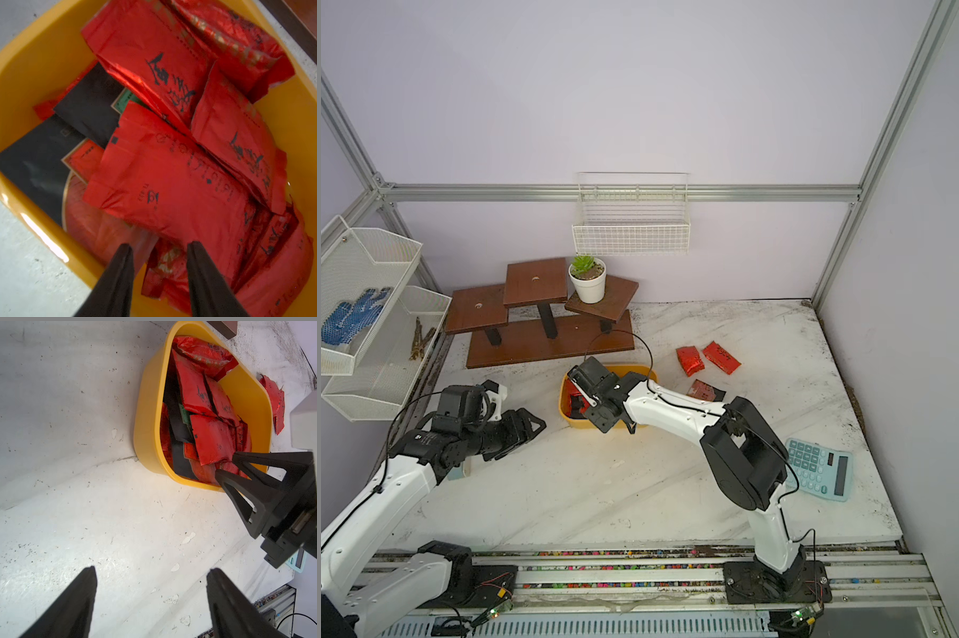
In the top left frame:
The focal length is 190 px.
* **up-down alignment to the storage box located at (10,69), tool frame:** Up by 7.8 centimeters
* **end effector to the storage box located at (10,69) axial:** 3.0 centimeters
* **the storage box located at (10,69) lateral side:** Left
